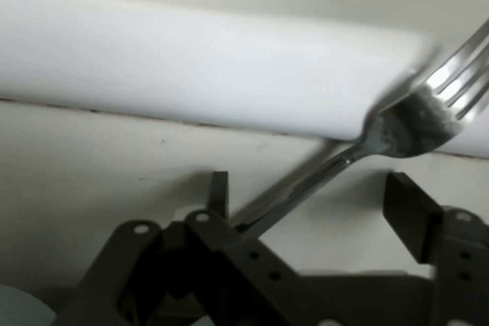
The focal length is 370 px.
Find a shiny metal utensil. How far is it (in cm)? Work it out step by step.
Position in the image: (408, 128)
Edges: (382, 108), (421, 153)
Size in pixels = sqrt((421 - 382)^2 + (153 - 108)^2) = 60 px
Real size: about 2.3 cm
Distance = focal length * real size / size in pixels = 370 * 2.3 / 60 = 14.2 cm
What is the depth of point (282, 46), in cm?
13.1
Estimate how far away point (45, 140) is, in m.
0.163
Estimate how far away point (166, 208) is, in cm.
17.5
